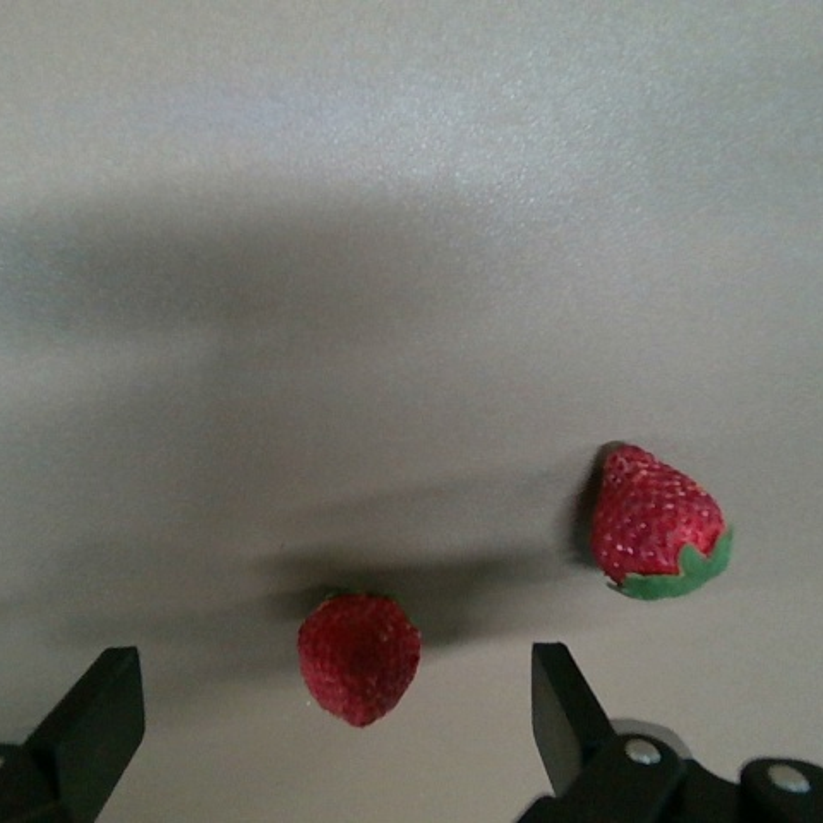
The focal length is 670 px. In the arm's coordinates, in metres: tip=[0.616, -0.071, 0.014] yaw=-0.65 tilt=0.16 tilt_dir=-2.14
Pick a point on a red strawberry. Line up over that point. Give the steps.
Red strawberry: pixel (360, 642)
Going straight down, the gripper lands at: (337, 655)
Offset right in the image ≈ 0.006 m
Offset up in the image ≈ 0.003 m
Image right, in the arm's axes = (cos(yaw), sin(yaw)) = (cos(-0.65), sin(-0.65)) = (0.796, -0.605)
Image up, in the arm's axes = (-sin(yaw), cos(yaw)) = (0.605, 0.796)
Move = offset right × image right + offset up × image up = 0.006 × (0.796, -0.605) + 0.003 × (0.605, 0.796) = (0.007, -0.001) m
Goal = tip + move = (0.616, -0.071) + (0.007, -0.001) = (0.623, -0.072) m
Length of the move = √(0.007² + (-0.001)²) = 0.007 m
Already lined up (within 0.02 m)? 0.007 < 0.02, so yes
